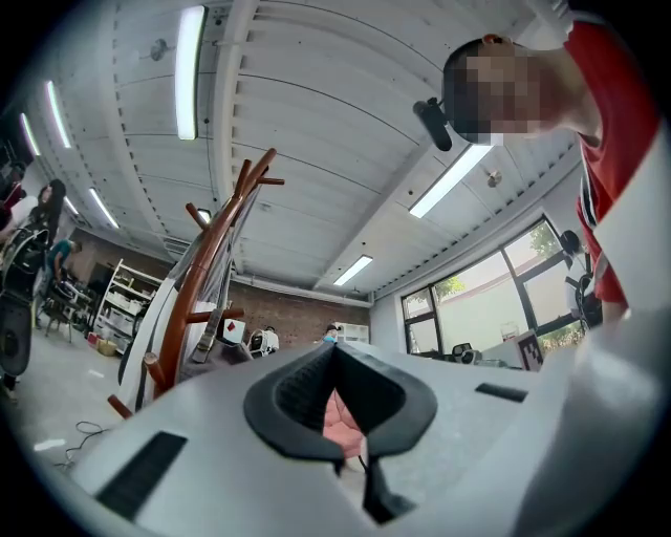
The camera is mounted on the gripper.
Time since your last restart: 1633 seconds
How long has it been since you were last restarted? It has been 1633 seconds since my last restart.
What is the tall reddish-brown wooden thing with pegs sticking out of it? It looks like a wooden coat rack.
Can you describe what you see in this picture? A fisheye view of a workshop-like room with a white ceiling, long lights, large windows, some furniture and a few people, one of them close by in red with a blurred face.
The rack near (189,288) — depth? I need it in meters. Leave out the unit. 0.22
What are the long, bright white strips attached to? The ceiling
